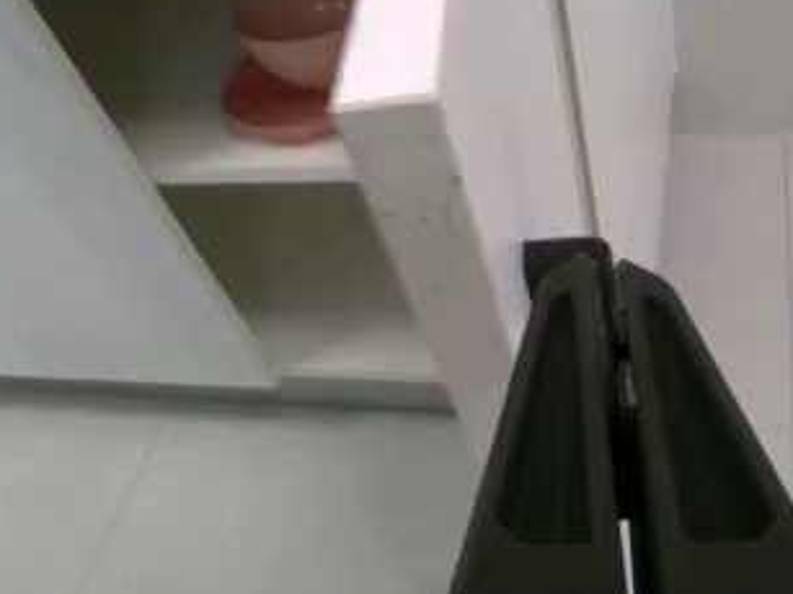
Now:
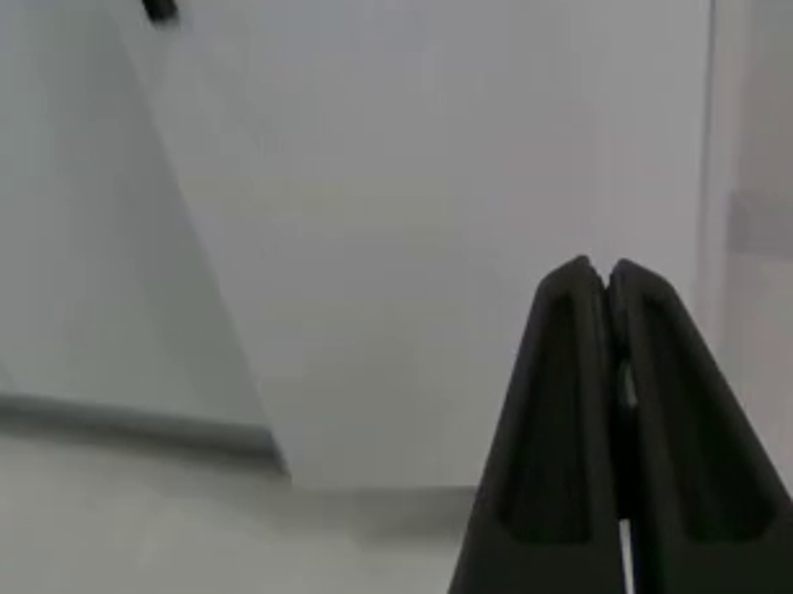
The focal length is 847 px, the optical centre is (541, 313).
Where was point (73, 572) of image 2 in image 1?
[86, 535]
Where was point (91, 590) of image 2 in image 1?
[105, 550]
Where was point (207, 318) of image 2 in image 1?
[151, 301]
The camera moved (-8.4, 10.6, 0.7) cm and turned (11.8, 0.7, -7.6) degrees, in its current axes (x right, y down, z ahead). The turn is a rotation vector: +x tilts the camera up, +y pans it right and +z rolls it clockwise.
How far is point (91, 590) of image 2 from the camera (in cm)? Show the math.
Same point in image 1: (105, 550)
Lens distortion: small
Corrected for the turn = (105, 550) rotated by (-11.8, -0.7, 7.6) degrees = (15, 686)
Parallax in y = 686 − 590 = 96 px
Pixels from centre = 686 − 313 = 373 px
Depth = (focal length × move down − pixels from centre × move ahead) ÷ parallax = (847 × 10.6 − 373 × 0.7) ÷ 96 = (8978.2 − 261.1) ÷ 96 = 8717.1 ÷ 96 = 90.8 cm
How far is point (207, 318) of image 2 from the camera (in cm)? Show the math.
Same point in image 1: (151, 301)
Lens distortion: small
Corrected for the turn = (151, 301) rotated by (-11.8, -0.7, 7.6) degrees = (127, 424)
Parallax in y = 424 − 318 = 106 px
Pixels from centre = 424 − 313 = 111 px
Depth = (focal length × move down − pixels from centre × move ahead) ÷ parallax = (847 × 10.6 − 111 × 0.7) ÷ 106 = (8978.2 − 77.7) ÷ 106 = 8900.5 ÷ 106 = 84.0 cm
